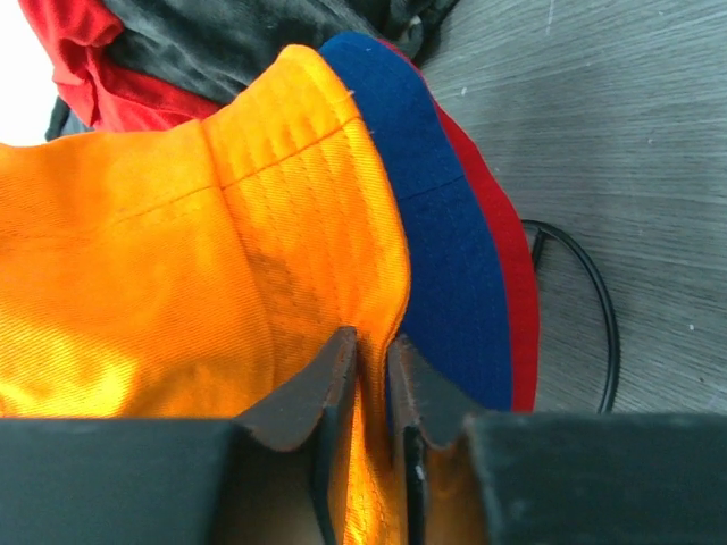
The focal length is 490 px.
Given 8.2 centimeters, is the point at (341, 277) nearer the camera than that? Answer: No
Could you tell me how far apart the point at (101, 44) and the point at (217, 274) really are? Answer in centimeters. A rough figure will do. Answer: 35 centimeters
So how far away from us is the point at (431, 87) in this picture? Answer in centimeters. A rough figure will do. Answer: 39 centimeters
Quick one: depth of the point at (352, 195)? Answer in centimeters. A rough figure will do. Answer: 13 centimeters
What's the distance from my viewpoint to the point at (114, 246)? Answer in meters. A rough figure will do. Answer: 0.13 meters
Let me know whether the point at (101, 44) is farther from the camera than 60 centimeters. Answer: No
